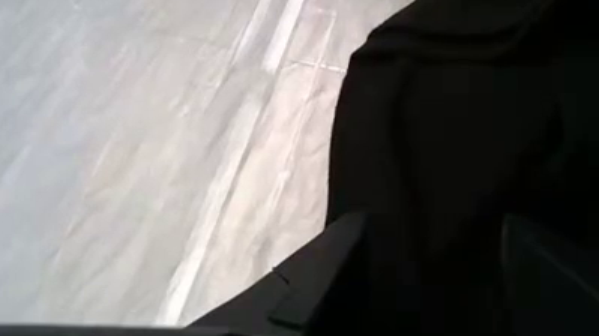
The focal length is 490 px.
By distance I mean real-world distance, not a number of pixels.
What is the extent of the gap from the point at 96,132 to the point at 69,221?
0.111 feet

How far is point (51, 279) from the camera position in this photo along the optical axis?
16.9cm

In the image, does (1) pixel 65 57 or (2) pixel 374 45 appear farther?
(1) pixel 65 57

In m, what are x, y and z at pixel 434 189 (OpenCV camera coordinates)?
(0.039, 0.006, 0.137)

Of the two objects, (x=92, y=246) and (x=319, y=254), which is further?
(x=92, y=246)

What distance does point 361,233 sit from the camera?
94 mm

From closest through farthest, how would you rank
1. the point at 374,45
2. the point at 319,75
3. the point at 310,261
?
the point at 310,261
the point at 374,45
the point at 319,75

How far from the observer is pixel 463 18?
150mm

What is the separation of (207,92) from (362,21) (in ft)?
0.24

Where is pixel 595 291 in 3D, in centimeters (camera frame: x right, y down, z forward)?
(4.1, 1.7, 6.2)

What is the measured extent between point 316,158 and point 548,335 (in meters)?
0.12

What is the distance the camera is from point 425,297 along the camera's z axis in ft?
0.41

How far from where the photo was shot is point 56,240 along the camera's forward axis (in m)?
0.17

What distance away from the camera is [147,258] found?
0.557 feet

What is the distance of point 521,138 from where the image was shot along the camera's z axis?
135mm

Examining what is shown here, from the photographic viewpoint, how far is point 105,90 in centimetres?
19.8

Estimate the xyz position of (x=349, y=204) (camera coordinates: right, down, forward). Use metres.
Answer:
(0.015, 0.011, 0.144)

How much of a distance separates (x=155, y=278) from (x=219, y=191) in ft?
0.11

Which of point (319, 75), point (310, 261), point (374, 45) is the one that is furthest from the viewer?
point (319, 75)

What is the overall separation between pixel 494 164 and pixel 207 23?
135 millimetres

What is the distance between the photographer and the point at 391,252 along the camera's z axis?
5.10 inches

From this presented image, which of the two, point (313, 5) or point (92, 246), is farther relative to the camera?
point (313, 5)

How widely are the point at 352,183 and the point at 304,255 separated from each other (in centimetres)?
6.5
